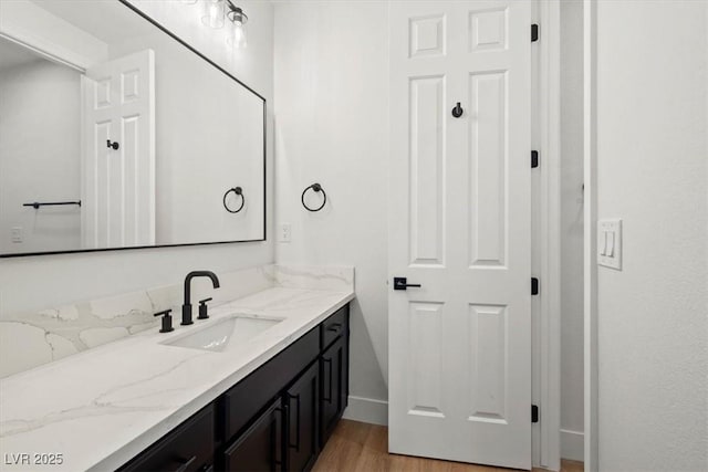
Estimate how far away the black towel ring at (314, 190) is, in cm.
225.0
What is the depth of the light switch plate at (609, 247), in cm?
84.9
